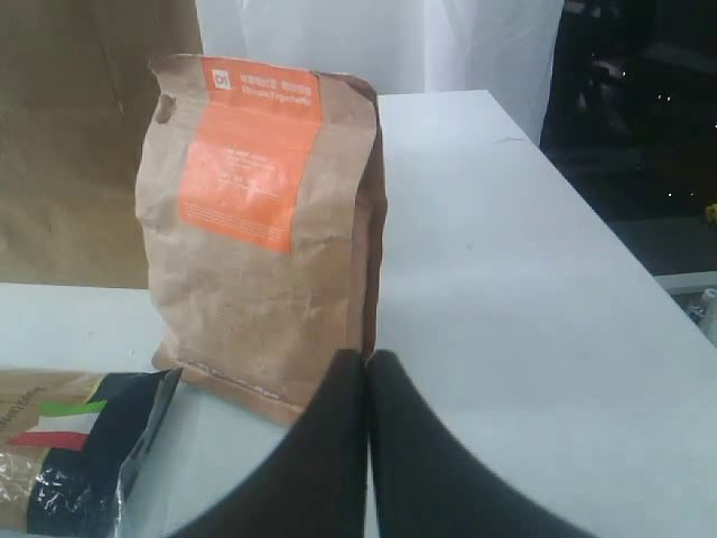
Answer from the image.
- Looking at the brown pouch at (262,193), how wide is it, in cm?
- 13.5 cm
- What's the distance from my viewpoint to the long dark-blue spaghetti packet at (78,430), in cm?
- 29.4 cm
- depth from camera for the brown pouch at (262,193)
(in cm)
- 26.5 cm
